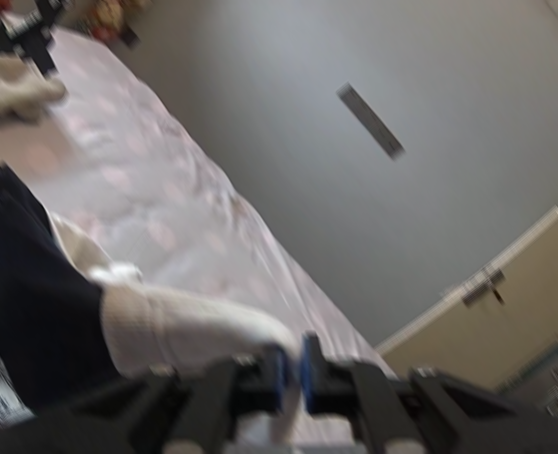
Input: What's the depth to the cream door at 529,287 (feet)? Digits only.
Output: 5.5
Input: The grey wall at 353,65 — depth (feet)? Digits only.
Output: 5.9
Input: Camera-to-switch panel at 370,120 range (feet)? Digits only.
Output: 6.0
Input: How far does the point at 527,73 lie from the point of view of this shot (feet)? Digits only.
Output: 5.3
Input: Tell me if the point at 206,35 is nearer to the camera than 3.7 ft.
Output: no
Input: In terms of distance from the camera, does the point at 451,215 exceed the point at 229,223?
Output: yes
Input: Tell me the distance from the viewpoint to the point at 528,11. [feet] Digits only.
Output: 5.0
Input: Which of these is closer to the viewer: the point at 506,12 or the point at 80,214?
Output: point at 80,214
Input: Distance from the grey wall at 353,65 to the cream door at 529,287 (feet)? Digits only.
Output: 4.9
